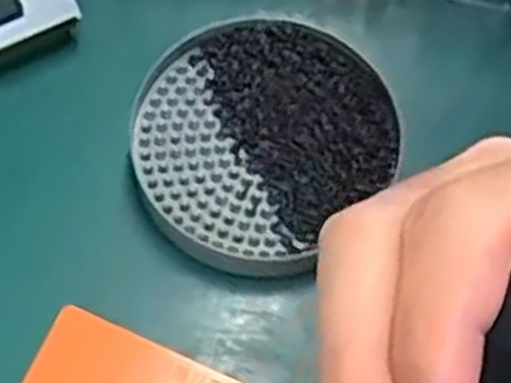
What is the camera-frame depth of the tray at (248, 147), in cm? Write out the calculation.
Edge pixels: (129, 147), (401, 147)
True size across the view ~ 11.9 cm
Size in the image = 401 - 129 = 272 px
Focal length ~ 930 px
Depth = focal length * true size / size in the image = 930 * 11.9 / 272 = 40.7 cm
